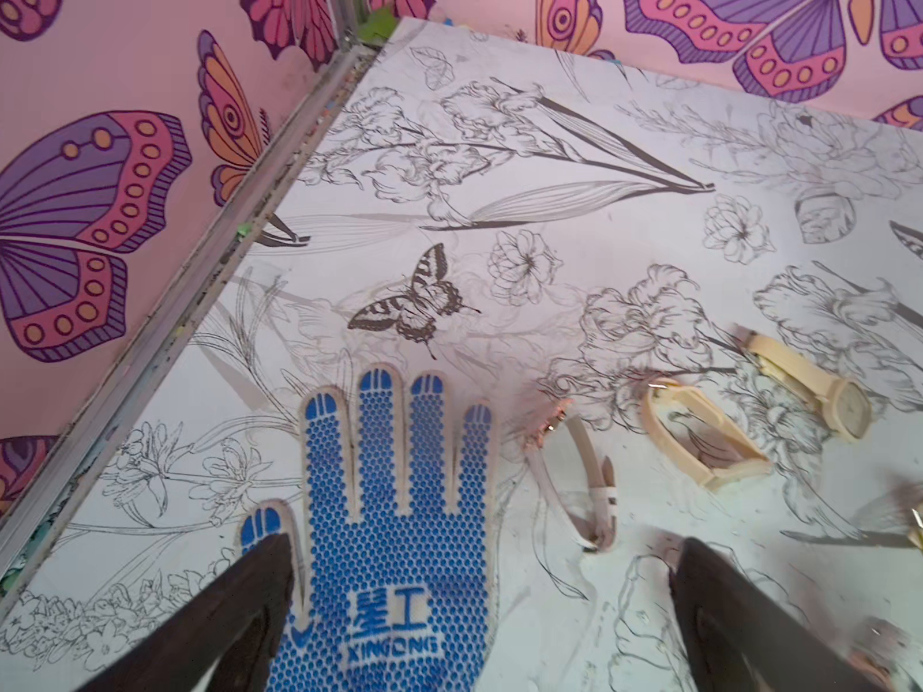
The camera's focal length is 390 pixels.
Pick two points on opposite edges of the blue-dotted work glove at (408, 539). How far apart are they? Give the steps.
Physical size ~ 9.8 cm
Endpoints: (309, 526), (484, 549)
Apparent size = sqrt((484 - 309)**2 + (549 - 526)**2) = 177 px
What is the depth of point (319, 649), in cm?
19.2
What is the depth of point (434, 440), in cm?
23.6
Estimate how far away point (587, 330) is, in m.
0.274
